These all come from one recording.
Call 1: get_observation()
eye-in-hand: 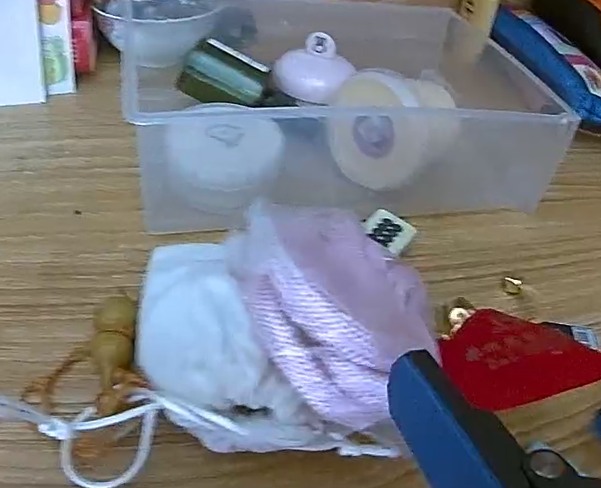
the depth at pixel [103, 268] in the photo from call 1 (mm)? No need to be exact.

233 mm.

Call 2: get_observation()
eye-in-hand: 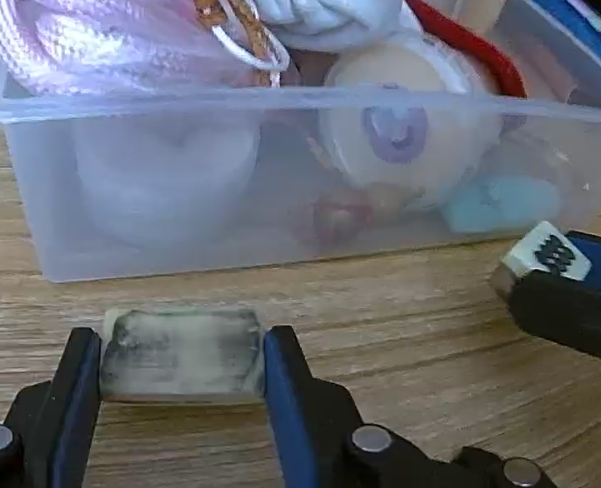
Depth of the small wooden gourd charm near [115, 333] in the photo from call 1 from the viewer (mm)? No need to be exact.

191 mm.

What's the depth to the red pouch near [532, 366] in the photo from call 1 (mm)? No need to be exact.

167 mm.

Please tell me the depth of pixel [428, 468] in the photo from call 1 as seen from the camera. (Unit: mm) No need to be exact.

93 mm.

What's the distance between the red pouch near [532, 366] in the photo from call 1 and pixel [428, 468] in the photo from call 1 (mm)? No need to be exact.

94 mm.

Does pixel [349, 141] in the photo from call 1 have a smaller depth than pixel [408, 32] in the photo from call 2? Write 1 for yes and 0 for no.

0

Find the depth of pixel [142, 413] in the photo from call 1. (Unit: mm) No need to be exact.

151 mm.

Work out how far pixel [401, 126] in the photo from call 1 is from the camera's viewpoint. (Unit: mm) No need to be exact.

245 mm.

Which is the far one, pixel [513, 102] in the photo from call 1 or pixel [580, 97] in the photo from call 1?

Pixel [580, 97] in the photo from call 1.

